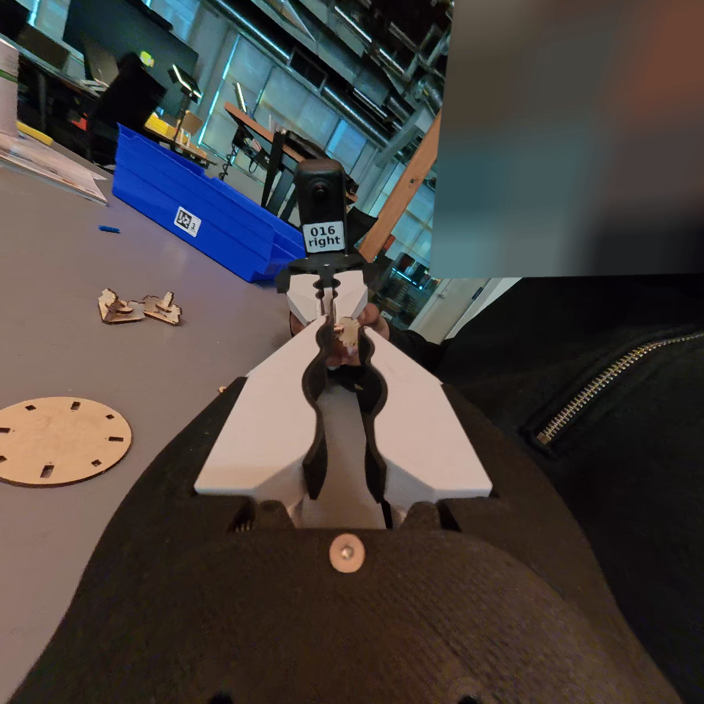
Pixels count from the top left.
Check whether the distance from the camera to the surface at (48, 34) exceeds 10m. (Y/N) N
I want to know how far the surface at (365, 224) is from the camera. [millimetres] 2053mm
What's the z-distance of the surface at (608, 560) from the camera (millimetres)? 143mm
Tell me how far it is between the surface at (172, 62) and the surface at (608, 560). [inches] 265.8in
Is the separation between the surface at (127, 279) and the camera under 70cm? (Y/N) Y
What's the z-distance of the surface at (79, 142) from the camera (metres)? 1.744m
